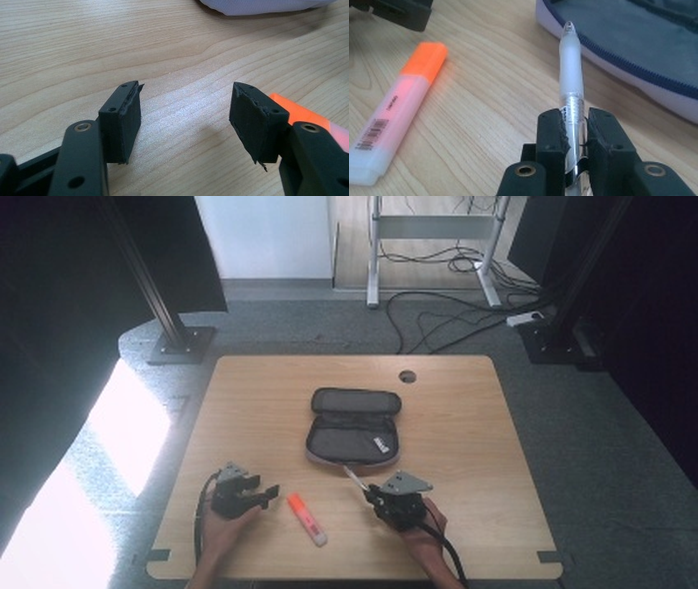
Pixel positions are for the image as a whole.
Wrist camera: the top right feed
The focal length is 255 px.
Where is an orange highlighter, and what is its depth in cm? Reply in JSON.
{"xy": [396, 112], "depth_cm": 16.7}
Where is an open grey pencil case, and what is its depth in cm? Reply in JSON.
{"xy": [679, 50], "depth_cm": 20.9}
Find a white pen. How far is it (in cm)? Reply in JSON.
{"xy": [570, 75], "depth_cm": 10.7}
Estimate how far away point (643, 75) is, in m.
0.15
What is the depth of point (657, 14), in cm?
24.1
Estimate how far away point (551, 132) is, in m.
0.08
